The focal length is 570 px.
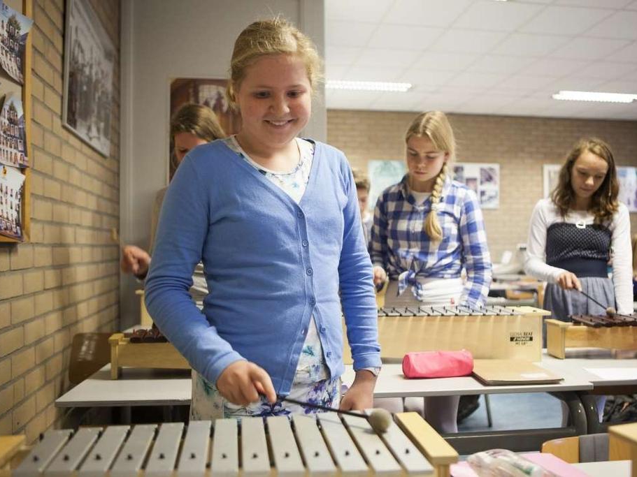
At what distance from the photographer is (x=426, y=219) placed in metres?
2.68

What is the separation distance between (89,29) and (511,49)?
15.8ft

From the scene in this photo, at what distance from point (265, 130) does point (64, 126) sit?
168cm

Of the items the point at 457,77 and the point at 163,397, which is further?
the point at 457,77

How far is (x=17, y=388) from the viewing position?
2085 millimetres

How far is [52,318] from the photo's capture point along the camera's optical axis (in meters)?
2.49

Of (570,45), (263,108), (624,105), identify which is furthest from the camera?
(624,105)

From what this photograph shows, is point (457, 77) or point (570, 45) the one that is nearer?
point (570, 45)

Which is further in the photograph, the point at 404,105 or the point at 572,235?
the point at 404,105

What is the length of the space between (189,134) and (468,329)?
5.32 ft

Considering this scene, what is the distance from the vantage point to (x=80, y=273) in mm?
2953

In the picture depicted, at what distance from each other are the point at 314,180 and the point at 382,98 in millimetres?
7607

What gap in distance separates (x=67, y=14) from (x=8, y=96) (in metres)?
0.99

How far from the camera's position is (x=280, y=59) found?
1344mm

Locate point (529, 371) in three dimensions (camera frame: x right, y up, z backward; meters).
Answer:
(0.84, -0.53, -2.25)

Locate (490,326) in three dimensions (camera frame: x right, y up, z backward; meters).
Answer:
(0.76, -0.39, -2.52)

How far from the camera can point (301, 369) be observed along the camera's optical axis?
4.43 feet

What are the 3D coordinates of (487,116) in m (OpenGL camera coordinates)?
(2.89, 2.08, -9.68)

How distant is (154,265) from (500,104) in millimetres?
8606

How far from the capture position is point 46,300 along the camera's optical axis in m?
2.40

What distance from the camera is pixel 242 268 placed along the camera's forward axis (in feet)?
4.36

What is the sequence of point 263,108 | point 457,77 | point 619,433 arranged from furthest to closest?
point 457,77, point 263,108, point 619,433

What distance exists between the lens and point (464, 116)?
962 centimetres
